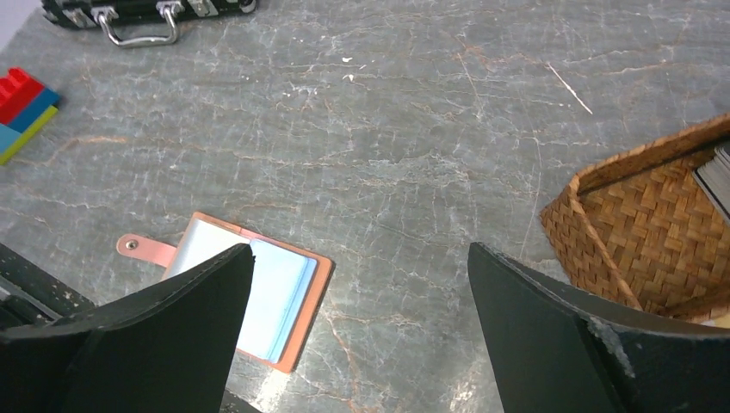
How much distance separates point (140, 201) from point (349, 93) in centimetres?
25.7

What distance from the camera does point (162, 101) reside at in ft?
1.456

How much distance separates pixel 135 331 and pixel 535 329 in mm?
90

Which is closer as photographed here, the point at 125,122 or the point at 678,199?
the point at 678,199

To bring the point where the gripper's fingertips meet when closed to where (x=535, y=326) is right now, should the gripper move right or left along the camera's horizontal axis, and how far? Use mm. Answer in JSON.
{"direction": "right", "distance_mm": 44}

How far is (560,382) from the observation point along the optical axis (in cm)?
8.1

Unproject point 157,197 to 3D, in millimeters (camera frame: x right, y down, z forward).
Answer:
(-223, -11, 402)

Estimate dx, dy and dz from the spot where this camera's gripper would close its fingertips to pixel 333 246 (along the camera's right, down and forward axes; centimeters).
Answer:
(-2.7, 1.9, 19.9)

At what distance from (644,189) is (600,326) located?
31.6cm

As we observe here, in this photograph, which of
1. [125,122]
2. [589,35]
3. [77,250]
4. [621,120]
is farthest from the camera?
[125,122]

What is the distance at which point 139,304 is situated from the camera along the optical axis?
85 millimetres

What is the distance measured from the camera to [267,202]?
0.376 meters

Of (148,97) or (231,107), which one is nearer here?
(231,107)

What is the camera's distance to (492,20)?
396 millimetres

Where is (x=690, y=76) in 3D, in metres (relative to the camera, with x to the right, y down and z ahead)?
(0.301, -0.121, 0.339)

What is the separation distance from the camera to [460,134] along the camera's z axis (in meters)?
0.361

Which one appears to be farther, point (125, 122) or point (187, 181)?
point (125, 122)

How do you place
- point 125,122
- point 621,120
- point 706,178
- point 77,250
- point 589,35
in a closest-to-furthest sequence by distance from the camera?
point 706,178
point 621,120
point 589,35
point 77,250
point 125,122

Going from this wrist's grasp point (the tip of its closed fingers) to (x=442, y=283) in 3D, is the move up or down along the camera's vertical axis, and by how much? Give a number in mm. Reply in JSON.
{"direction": "down", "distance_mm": 48}

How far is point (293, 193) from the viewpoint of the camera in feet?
1.226

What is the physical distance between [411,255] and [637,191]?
7.84 inches

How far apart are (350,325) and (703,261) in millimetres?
287

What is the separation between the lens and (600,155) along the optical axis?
331 mm

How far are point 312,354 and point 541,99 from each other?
0.319 meters

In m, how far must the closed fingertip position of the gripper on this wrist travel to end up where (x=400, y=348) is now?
0.193

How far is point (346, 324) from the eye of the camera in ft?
1.065

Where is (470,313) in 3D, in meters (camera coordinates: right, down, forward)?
(0.089, 0.088, 0.309)
